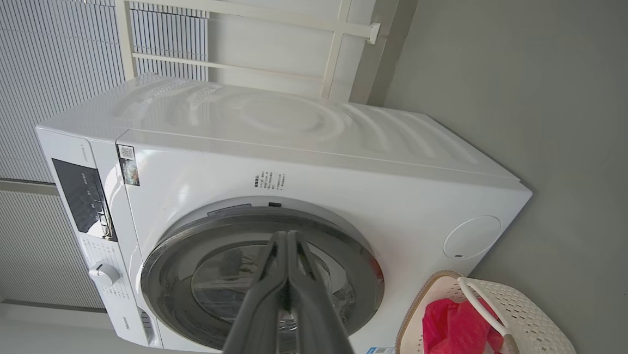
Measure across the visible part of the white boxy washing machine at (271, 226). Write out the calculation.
True size ≈ 80.1 cm
Edges: (62, 198), (484, 255)
Size in pixels = √((484 - 62)² + (255 - 198)²) = 426 px
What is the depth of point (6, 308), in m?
1.831
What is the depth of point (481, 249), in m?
0.513
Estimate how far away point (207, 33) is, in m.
1.108
